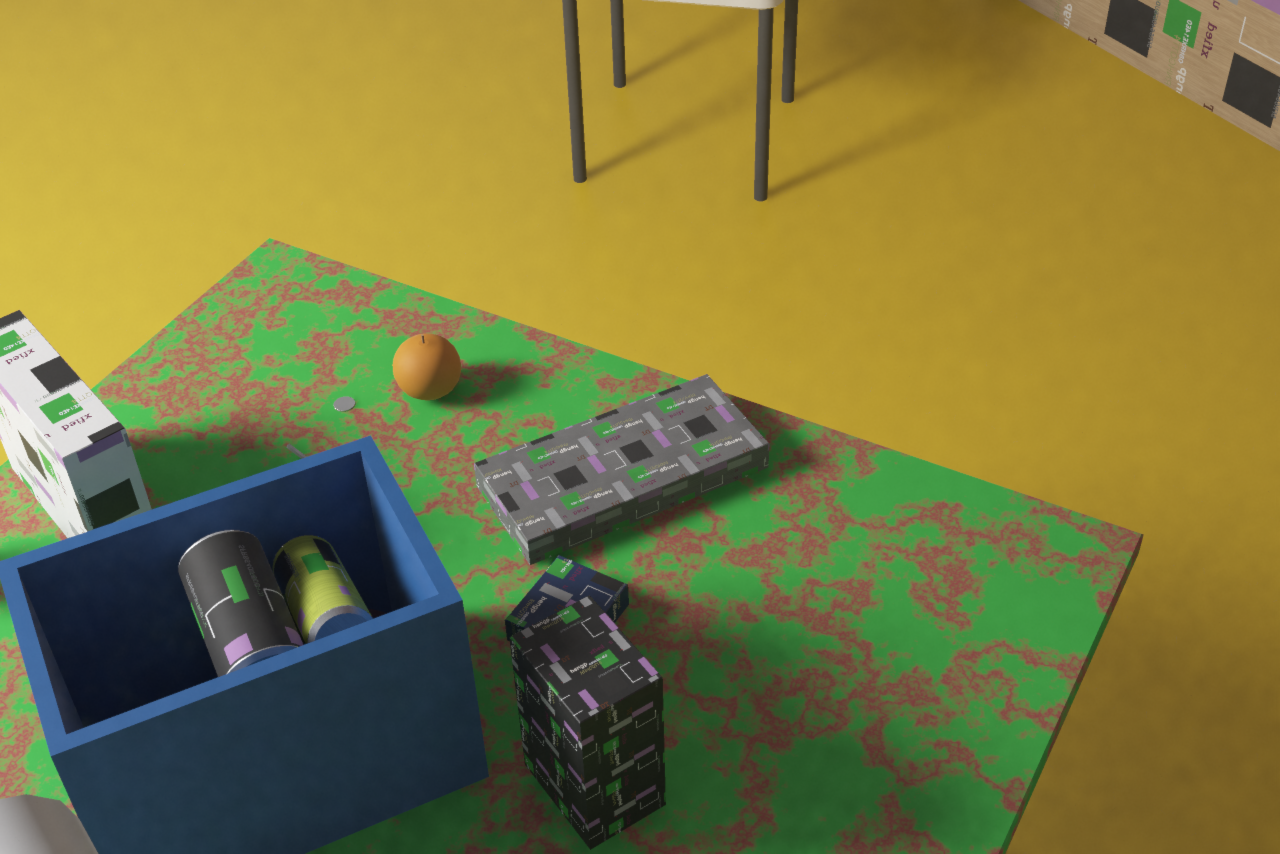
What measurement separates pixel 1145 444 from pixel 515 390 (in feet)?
4.831

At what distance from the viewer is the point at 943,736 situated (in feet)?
4.493

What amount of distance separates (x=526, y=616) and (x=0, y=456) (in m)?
1.732

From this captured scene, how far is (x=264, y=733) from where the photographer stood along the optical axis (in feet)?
3.913

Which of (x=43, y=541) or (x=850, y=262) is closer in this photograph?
(x=43, y=541)

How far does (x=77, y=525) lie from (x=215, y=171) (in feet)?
6.966

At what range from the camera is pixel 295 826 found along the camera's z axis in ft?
4.184

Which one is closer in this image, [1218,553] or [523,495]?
[523,495]

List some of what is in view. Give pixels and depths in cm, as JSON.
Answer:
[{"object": "coin", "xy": [344, 404], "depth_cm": 169.2}]

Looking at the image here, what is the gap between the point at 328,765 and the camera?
49.14 inches

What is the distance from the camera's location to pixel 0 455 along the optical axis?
9.333 ft

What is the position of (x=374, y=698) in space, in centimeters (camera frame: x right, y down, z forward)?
(-19.8, 20.3, 122.5)

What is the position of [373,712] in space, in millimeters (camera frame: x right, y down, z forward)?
(-200, 215, 1234)

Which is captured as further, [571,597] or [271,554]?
[571,597]

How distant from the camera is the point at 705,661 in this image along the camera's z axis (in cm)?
143.4

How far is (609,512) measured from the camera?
1.532 metres

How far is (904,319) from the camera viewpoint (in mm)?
3055

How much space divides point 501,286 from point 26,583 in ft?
6.428
